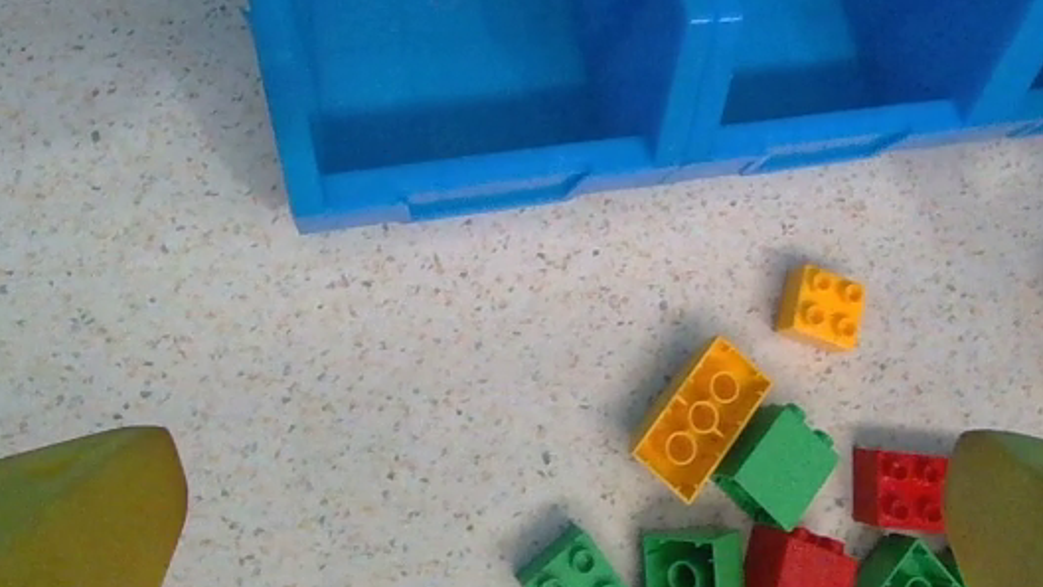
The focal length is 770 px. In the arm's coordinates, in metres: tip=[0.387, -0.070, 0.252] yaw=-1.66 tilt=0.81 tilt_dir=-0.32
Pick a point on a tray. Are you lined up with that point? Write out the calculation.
Tray: at (490, 186)
Going straight down, the gripper lands at: (427, 445)
Offset right in the picture ≈ 0.017 m
Offset up in the picture ≈ 0.096 m
Picture right, in the arm's axes = (cos(yaw), sin(yaw)) = (cos(-1.66), sin(-1.66)) = (-0.089, -0.996)
Picture up, in the arm's axes = (-sin(yaw), cos(yaw)) = (0.996, -0.089)
Move = offset right * picture right + offset up * picture up = 0.017 * (-0.089, -0.996) + 0.096 * (0.996, -0.089) = (0.094, -0.025) m
Target = tip + move = (0.387, -0.070) + (0.094, -0.025) = (0.481, -0.095) m
Distance to move = sqrt(0.094^2 + (-0.025)^2) = 0.097 m
Lined up (within 0.02 m)? 0.097 >= 0.02, so no
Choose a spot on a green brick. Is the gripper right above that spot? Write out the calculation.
Green brick: at (779, 463)
Going straight down, the gripper lands at: (427, 445)
Offset right in the picture ≈ 0.141 m
Offset up in the picture ≈ -0.005 m
Picture right, in the arm's axes = (cos(yaw), sin(yaw)) = (cos(-1.66), sin(-1.66)) = (-0.089, -0.996)
Picture up, in the arm's axes = (-sin(yaw), cos(yaw)) = (0.996, -0.089)
Move = offset right * picture right + offset up * picture up = 0.141 * (-0.089, -0.996) + (-0.005) * (0.996, -0.089) = (-0.018, -0.140) m
Target = tip + move = (0.387, -0.070) + (-0.018, -0.140) = (0.369, -0.210) m
Distance to move = sqrt((-0.018)^2 + (-0.140)^2) = 0.141 m
Lined up (within 0.02 m)? 0.141 >= 0.02, so no
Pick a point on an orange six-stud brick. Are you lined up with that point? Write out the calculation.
Orange six-stud brick: at (702, 418)
Going straight down, the gripper lands at: (427, 445)
Offset right in the picture ≈ 0.114 m
Offset up in the picture ≈ 0.012 m
Picture right, in the arm's axes = (cos(yaw), sin(yaw)) = (cos(-1.66), sin(-1.66)) = (-0.089, -0.996)
Picture up, in the arm's axes = (-sin(yaw), cos(yaw)) = (0.996, -0.089)
Move = offset right * picture right + offset up * picture up = 0.114 * (-0.089, -0.996) + 0.012 * (0.996, -0.089) = (0.002, -0.115) m
Target = tip + move = (0.387, -0.070) + (0.002, -0.115) = (0.389, -0.185) m
Distance to move = sqrt(0.002^2 + (-0.115)^2) = 0.115 m
Lined up (within 0.02 m)? 0.115 >= 0.02, so no
